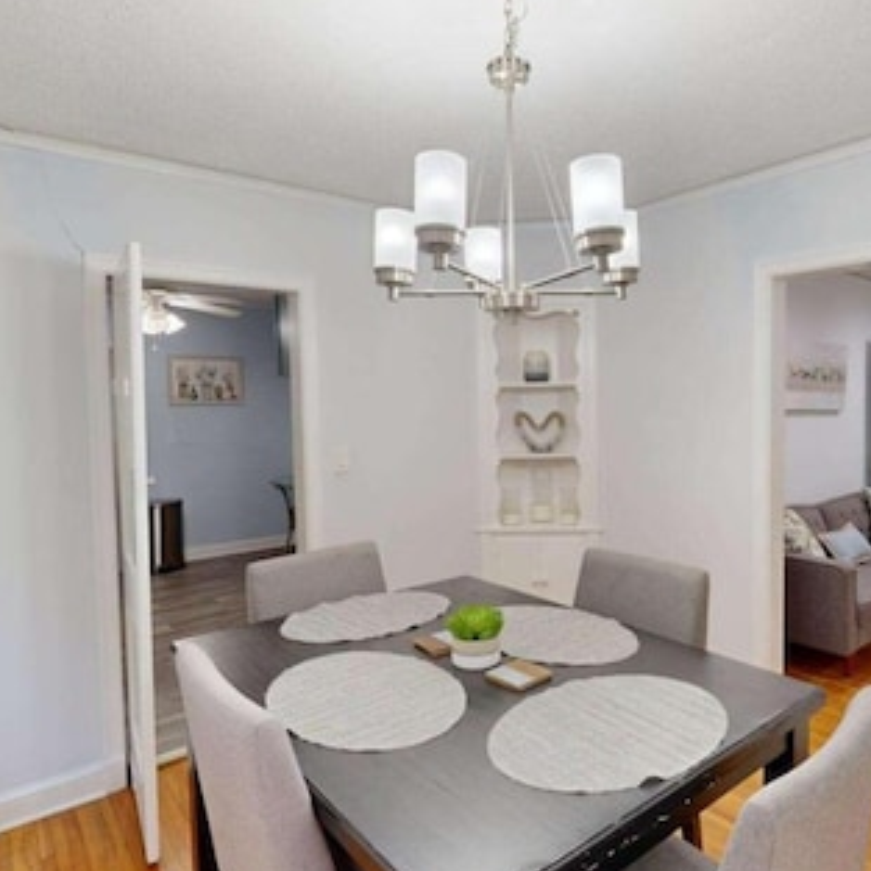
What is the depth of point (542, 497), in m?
3.73
